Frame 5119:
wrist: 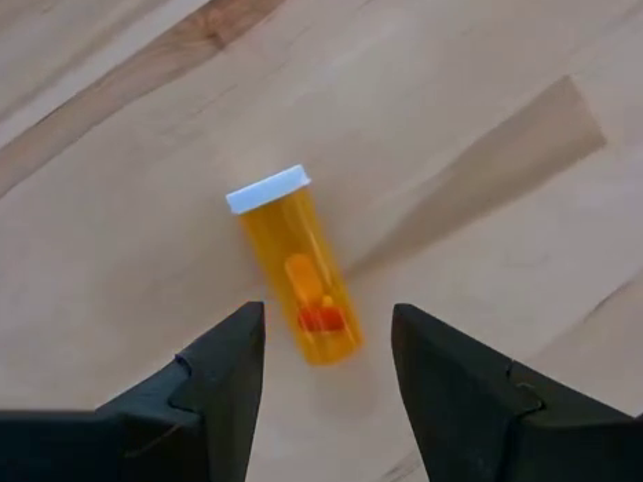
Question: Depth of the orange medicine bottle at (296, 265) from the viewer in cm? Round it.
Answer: 15 cm

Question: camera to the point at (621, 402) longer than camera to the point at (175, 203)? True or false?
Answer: true

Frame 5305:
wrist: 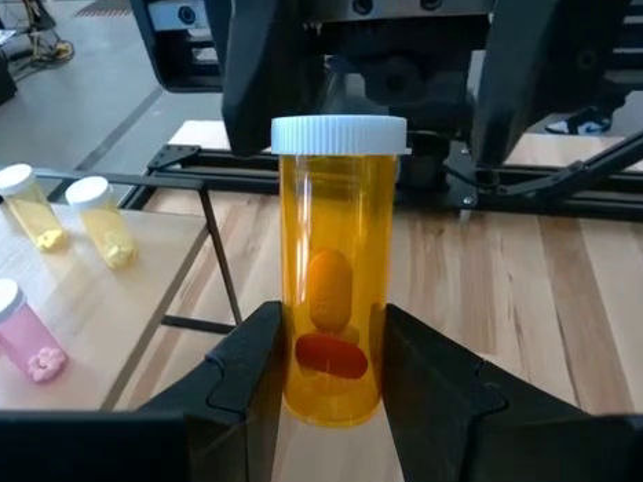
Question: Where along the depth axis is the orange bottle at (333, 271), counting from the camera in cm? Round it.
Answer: 9 cm

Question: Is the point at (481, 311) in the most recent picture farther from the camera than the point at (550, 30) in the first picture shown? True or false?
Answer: true

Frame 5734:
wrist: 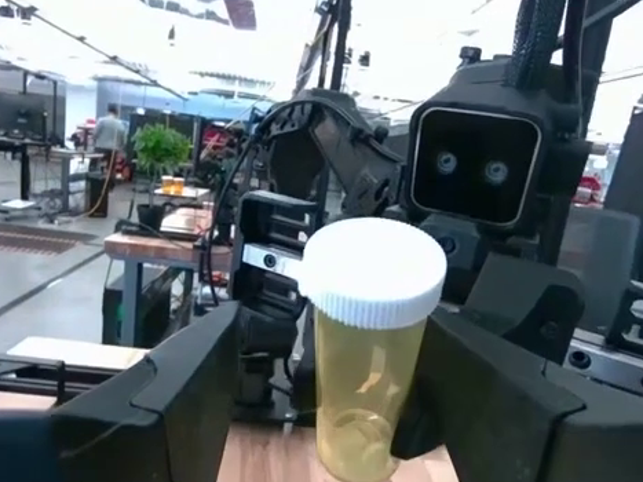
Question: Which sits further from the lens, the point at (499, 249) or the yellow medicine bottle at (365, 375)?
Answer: the point at (499, 249)

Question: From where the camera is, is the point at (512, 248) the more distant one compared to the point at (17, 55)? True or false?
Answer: false

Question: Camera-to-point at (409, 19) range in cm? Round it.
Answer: 429 cm

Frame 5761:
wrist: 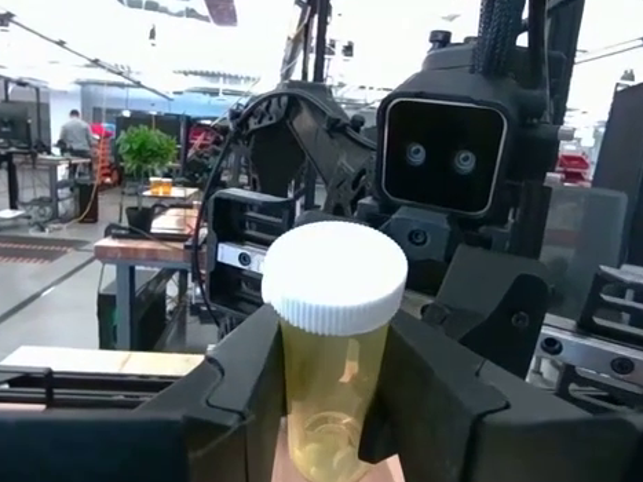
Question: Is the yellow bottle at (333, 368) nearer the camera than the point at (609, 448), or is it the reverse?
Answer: the point at (609, 448)

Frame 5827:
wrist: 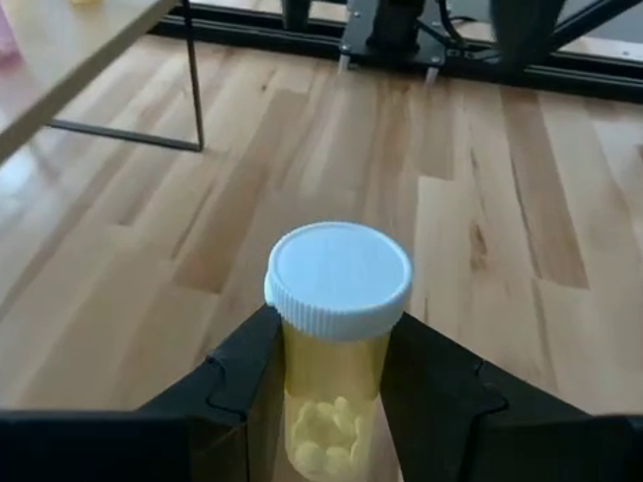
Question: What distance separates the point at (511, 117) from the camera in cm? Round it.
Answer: 50 cm

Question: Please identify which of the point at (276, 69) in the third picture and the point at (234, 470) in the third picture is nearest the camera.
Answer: the point at (234, 470) in the third picture

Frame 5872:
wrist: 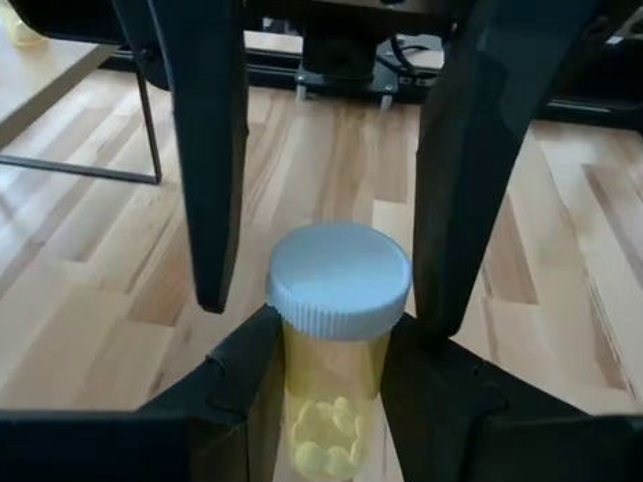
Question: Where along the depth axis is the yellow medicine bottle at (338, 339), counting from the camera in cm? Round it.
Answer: 8 cm

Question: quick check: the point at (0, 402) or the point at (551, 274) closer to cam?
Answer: the point at (0, 402)

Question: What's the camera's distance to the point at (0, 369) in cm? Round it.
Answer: 27 cm

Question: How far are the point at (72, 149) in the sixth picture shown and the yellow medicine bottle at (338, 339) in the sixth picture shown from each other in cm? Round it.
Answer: 47 cm

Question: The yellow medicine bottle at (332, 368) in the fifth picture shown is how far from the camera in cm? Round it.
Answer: 9 cm

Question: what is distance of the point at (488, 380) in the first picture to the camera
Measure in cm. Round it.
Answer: 7 cm

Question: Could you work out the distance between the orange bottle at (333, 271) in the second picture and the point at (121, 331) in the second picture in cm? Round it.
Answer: 22 cm

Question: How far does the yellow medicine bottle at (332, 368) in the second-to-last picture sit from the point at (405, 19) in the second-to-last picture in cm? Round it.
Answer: 52 cm

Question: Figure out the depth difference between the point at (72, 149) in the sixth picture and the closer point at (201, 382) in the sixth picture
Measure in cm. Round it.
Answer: 39 cm

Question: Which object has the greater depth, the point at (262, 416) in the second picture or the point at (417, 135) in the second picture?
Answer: the point at (417, 135) in the second picture

